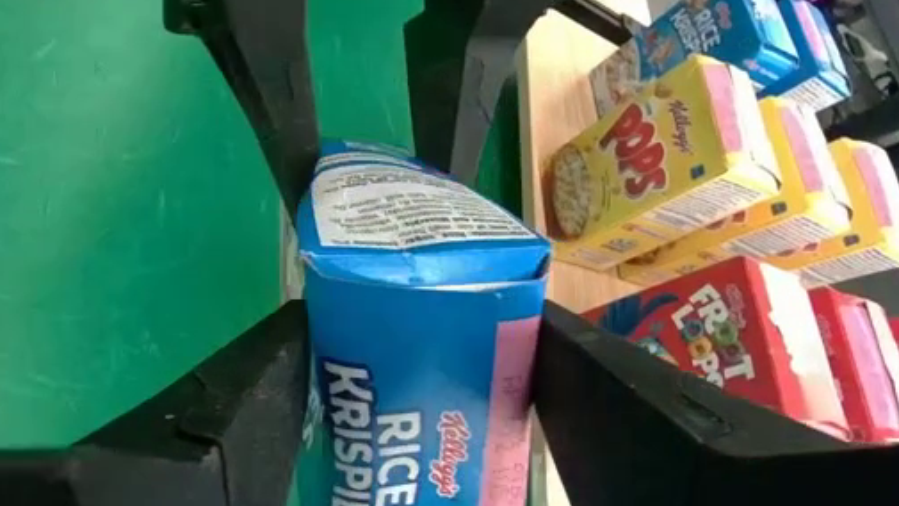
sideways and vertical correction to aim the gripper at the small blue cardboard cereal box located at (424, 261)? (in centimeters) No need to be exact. 0 left and 2 up
